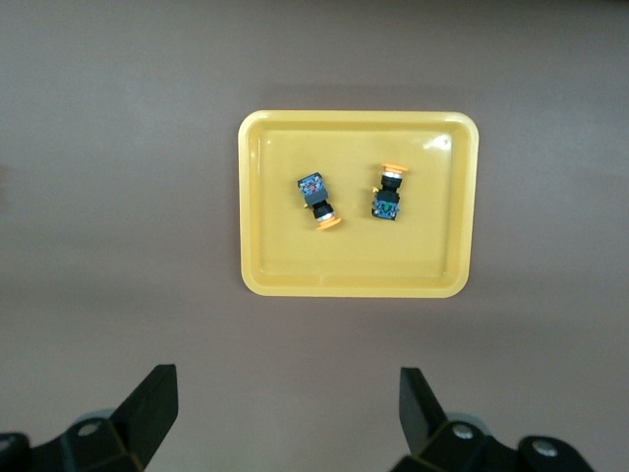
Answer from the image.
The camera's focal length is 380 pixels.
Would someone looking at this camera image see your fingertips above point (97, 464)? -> Yes.
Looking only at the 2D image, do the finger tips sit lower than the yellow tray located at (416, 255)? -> Yes.
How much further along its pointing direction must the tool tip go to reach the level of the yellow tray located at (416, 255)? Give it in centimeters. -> It's 41.1 cm.
